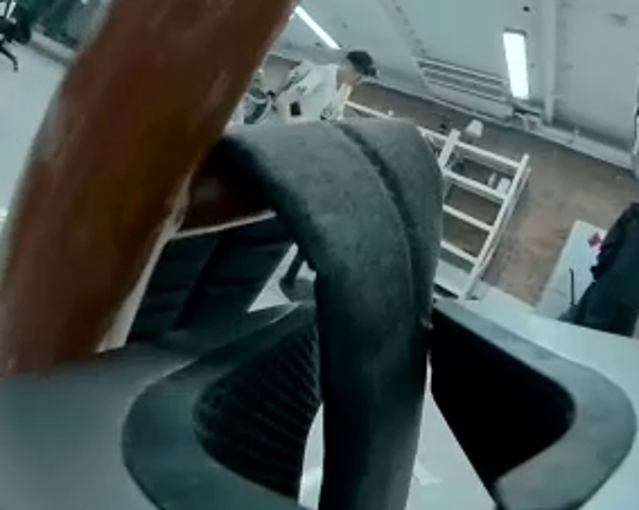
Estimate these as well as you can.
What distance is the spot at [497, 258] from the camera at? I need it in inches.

164.9

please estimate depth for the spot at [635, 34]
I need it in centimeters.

162.2

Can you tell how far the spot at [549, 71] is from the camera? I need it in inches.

101.3

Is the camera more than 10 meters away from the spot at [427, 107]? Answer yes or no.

No.

